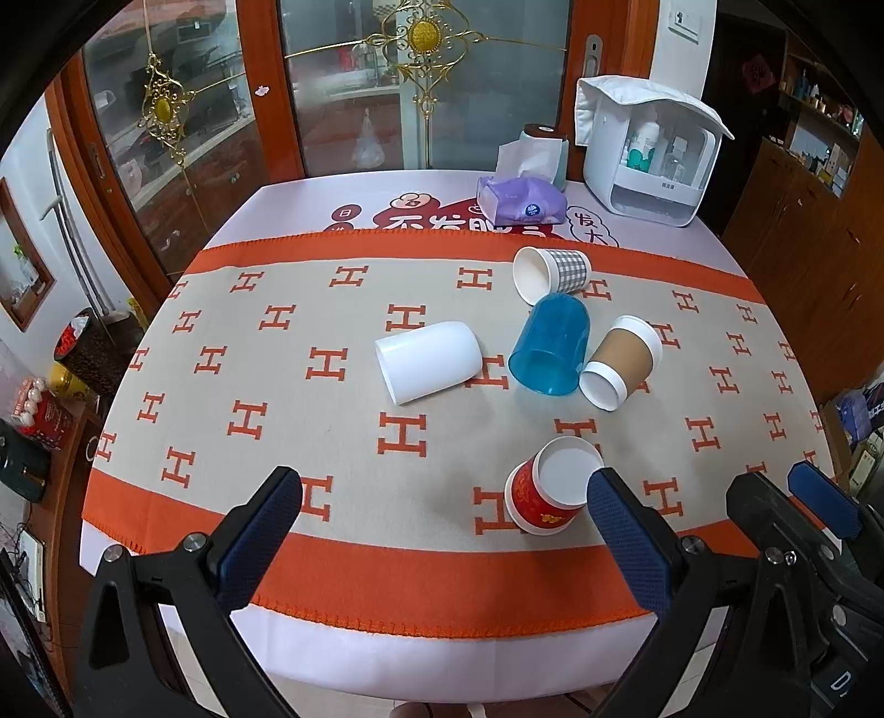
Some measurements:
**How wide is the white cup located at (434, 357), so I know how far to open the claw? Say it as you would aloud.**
Six centimetres.

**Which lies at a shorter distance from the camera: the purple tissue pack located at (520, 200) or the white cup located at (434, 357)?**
The white cup.

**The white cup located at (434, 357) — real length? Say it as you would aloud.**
Nine centimetres.

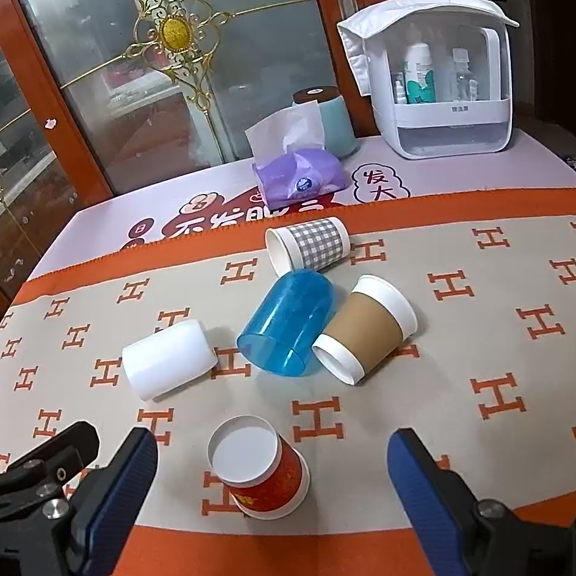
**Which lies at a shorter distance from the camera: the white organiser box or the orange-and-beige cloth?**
The orange-and-beige cloth.

